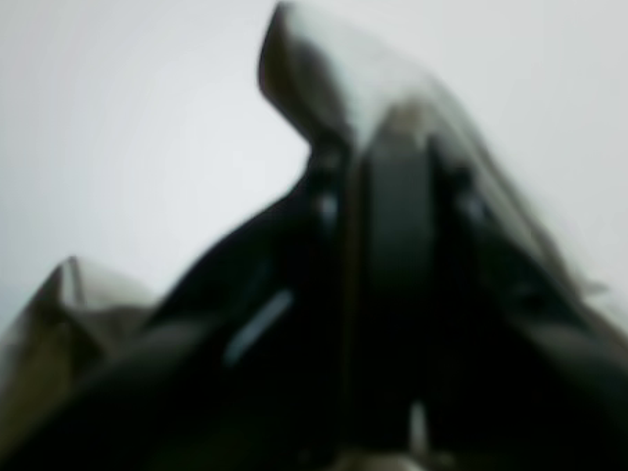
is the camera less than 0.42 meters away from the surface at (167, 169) yes
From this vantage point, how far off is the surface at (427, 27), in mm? ~277 millimeters
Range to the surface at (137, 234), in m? ~0.211 meters
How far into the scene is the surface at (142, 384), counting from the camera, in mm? ~73 millimeters
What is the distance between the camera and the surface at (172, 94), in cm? ~23.1 centimeters
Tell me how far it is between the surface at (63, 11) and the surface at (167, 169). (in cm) ~5.9 centimeters
